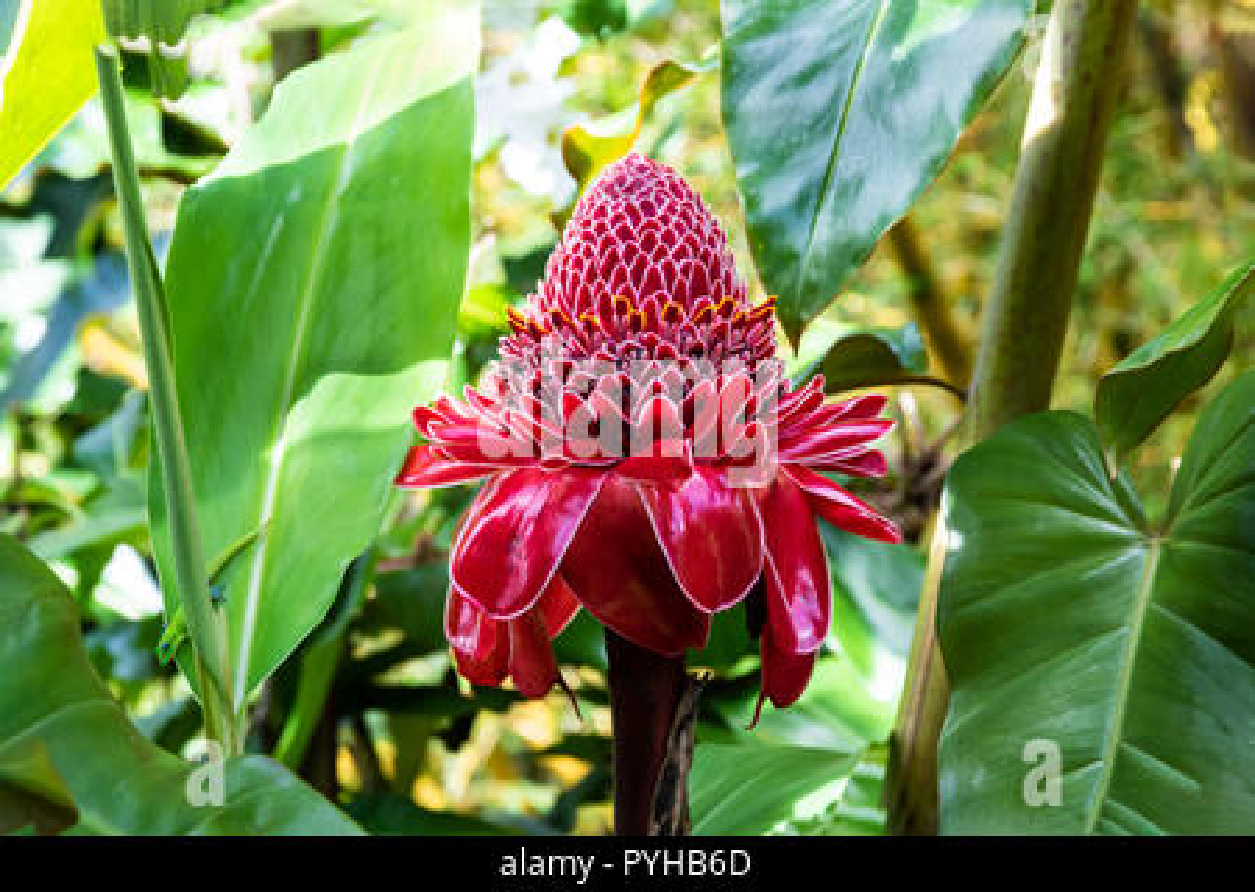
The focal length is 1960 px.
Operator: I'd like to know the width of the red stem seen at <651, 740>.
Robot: In reality, the red stem seen at <651, 740> is 2.3 cm wide.
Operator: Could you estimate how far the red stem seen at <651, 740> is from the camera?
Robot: The range from the camera to the red stem seen at <651, 740> is 59.3 cm.
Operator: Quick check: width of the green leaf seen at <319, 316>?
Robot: The real-world width of the green leaf seen at <319, 316> is close to 10.6 cm.
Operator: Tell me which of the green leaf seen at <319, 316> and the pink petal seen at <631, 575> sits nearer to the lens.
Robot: In the comparison between the green leaf seen at <319, 316> and the pink petal seen at <631, 575>, the closer to the camera is the pink petal.
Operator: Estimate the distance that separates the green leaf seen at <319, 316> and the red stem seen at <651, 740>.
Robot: The green leaf seen at <319, 316> and the red stem seen at <651, 740> sit about 22.8 cm from each other.
